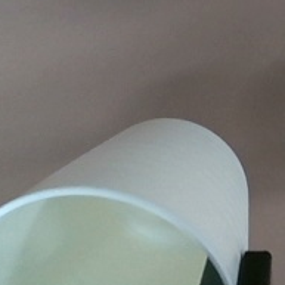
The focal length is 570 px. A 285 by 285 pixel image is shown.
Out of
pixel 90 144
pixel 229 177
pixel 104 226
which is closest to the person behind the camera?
pixel 229 177

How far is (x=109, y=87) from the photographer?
0.274 meters

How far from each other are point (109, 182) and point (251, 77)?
0.121m

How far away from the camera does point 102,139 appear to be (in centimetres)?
28.6

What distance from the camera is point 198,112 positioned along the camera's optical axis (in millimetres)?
266

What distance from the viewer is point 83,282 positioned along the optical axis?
0.208m

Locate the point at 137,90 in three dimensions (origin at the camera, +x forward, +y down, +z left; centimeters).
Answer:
(27.0, -2.4, 0.2)

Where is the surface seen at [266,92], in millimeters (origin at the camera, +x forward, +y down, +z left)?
(252, -22, -55)

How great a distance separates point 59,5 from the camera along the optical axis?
264 millimetres

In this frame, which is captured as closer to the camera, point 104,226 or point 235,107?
point 104,226

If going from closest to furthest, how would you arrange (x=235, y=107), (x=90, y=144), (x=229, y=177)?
(x=229, y=177) → (x=235, y=107) → (x=90, y=144)

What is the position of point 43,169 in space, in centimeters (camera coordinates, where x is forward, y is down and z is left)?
(30.3, 1.2, 4.7)

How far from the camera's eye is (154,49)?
259mm

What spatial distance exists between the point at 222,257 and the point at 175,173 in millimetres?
29

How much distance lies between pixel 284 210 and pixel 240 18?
3.77 inches

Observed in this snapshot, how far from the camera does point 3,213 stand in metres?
0.156

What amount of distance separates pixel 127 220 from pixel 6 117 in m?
0.096

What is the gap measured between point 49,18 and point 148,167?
13.1 centimetres

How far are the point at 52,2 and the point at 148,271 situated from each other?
12.5 centimetres

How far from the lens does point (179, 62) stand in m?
0.258

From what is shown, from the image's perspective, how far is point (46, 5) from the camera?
0.266 meters

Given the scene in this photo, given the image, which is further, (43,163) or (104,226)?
(43,163)
